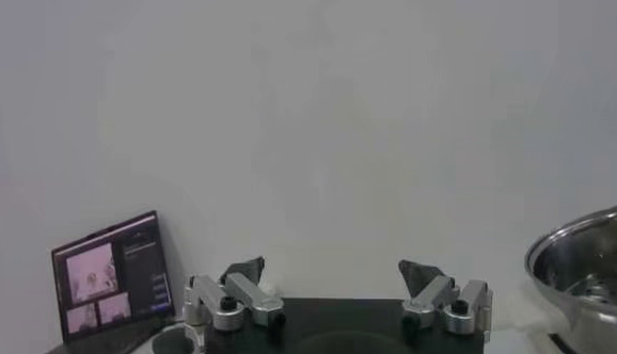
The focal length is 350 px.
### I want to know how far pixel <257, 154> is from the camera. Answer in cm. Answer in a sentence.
Seen from the camera, pixel <257, 154> lies at a depth of 77.2 centimeters.

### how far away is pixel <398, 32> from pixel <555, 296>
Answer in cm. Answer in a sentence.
Measured in 3D, the distance from pixel <555, 296> to pixel <398, 32> is 52.0 centimeters.

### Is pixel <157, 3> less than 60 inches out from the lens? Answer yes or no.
Yes

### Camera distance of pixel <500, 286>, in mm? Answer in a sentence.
In this image, the depth of pixel <500, 286> is roughly 640 millimeters.

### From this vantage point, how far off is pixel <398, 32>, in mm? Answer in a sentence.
From the lens, pixel <398, 32> is about 660 millimeters away.

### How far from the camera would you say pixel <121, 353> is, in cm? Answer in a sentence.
Looking through the camera, pixel <121, 353> is about 64.9 centimeters away.

